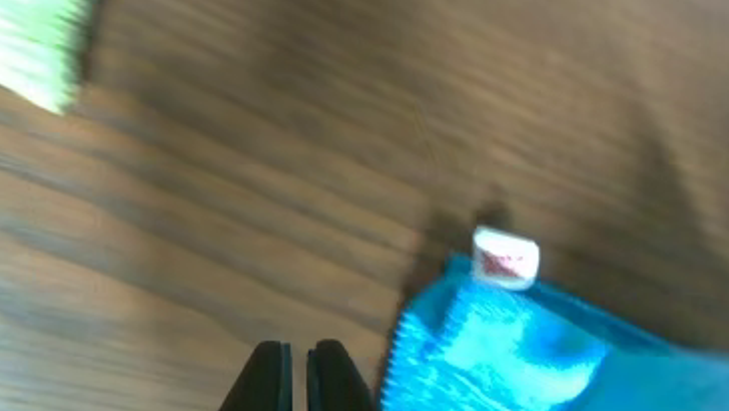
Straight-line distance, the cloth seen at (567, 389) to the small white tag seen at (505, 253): 4.3 cm.
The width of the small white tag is 2.1 cm.
